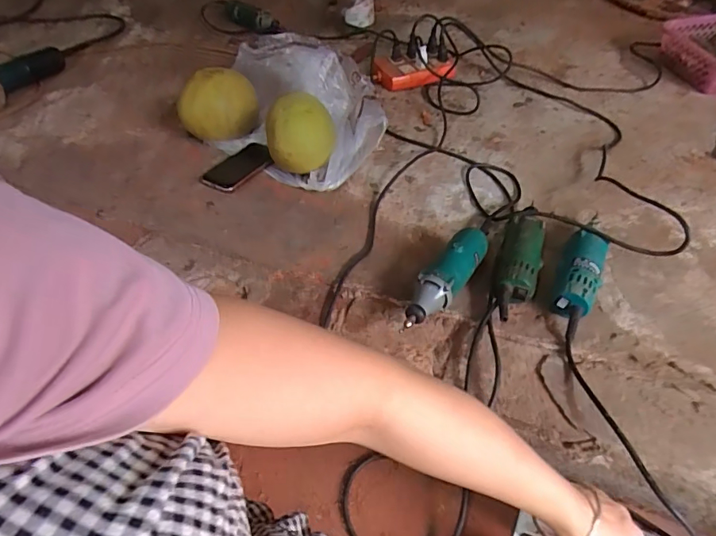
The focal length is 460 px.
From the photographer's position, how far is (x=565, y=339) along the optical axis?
0.581 m

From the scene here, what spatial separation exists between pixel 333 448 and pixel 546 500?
0.952 feet

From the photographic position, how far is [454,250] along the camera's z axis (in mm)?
629

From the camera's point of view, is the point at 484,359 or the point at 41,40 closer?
the point at 484,359

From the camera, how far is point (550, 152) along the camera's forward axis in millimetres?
952

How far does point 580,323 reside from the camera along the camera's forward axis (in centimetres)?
60.8

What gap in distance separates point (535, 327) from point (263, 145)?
600mm

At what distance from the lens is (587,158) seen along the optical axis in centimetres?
93.6

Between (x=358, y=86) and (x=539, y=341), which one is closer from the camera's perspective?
(x=539, y=341)

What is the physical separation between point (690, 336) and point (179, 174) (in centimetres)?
84.2

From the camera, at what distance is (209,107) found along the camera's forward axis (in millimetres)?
844

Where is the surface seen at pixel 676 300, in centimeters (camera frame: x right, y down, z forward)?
(45.9, 4.6, 67.0)

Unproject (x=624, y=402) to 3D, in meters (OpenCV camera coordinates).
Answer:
(0.297, 0.150, 0.518)

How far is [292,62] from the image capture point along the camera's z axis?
90.0 centimetres

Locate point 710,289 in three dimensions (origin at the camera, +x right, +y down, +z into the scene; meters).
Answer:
(0.520, 0.032, 0.686)

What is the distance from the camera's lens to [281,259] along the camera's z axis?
68.2cm

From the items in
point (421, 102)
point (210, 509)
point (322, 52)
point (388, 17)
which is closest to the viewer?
point (210, 509)

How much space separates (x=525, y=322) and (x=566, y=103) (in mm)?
733

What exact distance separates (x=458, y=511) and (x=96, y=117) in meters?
0.975

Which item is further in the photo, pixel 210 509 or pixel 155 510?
pixel 210 509

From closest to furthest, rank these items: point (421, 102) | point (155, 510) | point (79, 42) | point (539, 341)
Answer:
point (155, 510)
point (539, 341)
point (421, 102)
point (79, 42)

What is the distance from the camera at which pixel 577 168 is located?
906 mm

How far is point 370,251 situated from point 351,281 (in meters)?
0.082
